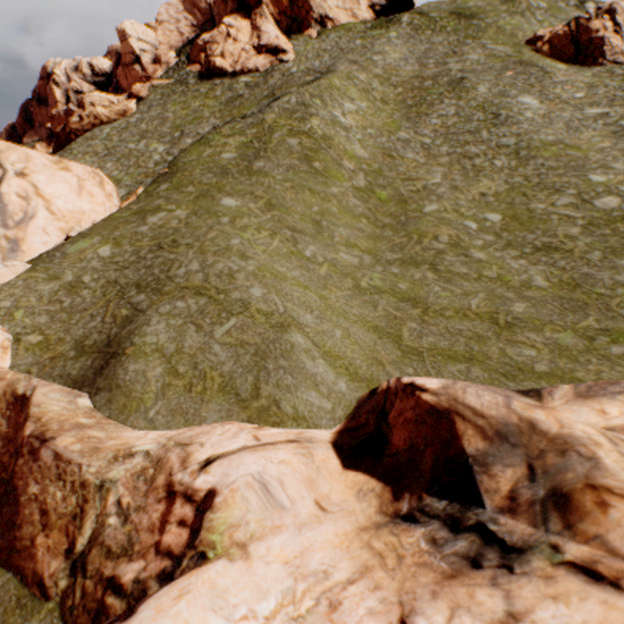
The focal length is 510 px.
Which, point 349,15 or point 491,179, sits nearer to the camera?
point 491,179

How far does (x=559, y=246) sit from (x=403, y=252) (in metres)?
7.39

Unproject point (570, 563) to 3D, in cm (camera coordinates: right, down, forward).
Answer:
(453, 443, 922)

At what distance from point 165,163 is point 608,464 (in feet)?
152

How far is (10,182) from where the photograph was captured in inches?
1036

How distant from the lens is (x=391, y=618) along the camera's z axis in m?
8.63

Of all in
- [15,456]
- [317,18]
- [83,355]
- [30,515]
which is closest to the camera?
[30,515]

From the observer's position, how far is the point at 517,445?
1176 cm

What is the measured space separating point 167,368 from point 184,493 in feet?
19.5

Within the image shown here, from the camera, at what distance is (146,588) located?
10421 millimetres

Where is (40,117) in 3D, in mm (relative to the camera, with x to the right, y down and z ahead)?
(-42676, -30377, 76956)

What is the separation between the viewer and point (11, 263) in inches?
941

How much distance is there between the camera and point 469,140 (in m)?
37.7

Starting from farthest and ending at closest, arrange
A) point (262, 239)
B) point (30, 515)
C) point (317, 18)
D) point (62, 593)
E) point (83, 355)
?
point (317, 18)
point (262, 239)
point (83, 355)
point (30, 515)
point (62, 593)

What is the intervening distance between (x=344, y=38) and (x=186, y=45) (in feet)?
79.2

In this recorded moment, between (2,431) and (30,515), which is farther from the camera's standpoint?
(2,431)

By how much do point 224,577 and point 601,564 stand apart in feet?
21.9

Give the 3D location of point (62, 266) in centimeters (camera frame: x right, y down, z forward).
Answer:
(-1237, -223, 2431)

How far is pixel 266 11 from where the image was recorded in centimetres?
6825

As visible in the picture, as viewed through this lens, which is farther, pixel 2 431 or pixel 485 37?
pixel 485 37

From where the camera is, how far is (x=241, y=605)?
8.91 m

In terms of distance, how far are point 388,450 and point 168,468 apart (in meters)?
5.76

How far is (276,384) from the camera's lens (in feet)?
53.5
